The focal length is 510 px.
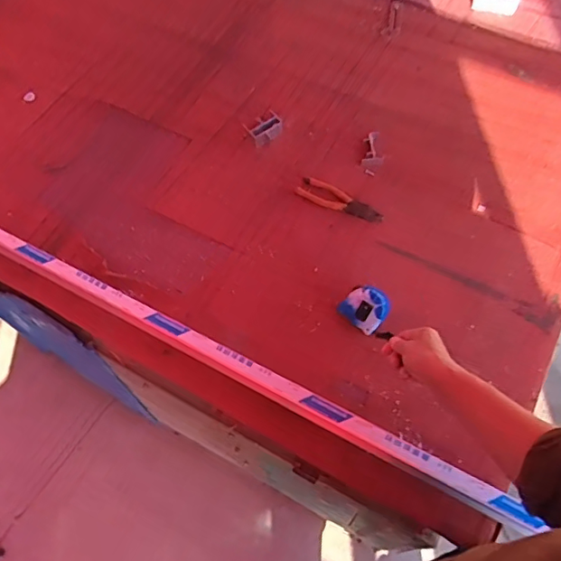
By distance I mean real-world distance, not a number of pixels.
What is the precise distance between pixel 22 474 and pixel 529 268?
146.1cm

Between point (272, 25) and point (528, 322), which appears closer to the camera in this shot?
point (528, 322)

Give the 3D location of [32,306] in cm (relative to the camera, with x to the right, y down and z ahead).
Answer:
(-48.0, 5.0, 98.9)

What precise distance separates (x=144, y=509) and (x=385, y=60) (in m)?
1.326

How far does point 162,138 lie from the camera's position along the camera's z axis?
1067 millimetres

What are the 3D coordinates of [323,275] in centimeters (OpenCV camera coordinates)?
(7.6, -0.8, 90.2)

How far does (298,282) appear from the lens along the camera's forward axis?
906 mm

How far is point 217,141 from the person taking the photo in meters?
1.043

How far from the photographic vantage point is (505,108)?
1010mm

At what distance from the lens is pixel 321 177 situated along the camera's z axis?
3.280 ft

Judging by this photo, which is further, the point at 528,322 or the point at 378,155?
the point at 378,155

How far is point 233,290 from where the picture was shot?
903 mm

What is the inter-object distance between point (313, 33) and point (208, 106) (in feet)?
0.996

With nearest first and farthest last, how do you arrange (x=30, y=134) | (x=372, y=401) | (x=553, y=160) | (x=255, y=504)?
1. (x=372, y=401)
2. (x=553, y=160)
3. (x=30, y=134)
4. (x=255, y=504)

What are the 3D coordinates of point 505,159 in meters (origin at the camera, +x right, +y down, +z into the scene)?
(0.420, -0.226, 0.962)

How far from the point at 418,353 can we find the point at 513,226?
0.409 metres

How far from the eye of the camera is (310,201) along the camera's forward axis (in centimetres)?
97.9

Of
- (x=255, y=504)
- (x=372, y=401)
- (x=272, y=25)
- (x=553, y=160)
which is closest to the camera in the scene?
(x=372, y=401)

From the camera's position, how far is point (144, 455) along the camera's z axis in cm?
150.3

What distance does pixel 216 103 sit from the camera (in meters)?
1.112

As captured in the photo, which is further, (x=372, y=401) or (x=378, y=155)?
(x=378, y=155)

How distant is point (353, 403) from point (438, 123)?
576 mm

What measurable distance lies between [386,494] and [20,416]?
1278 mm
